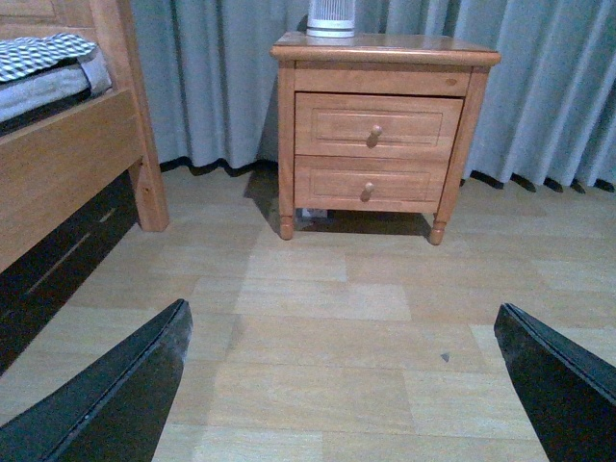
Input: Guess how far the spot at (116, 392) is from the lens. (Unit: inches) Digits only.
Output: 2.7
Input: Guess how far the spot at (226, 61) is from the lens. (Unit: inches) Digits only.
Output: 43.6
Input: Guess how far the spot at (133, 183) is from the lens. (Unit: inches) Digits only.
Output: 37.6
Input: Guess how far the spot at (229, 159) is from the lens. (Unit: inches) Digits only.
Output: 50.5
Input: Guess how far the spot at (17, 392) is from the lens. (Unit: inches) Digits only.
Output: 24.4
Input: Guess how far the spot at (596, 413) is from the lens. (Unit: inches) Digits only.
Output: 2.8
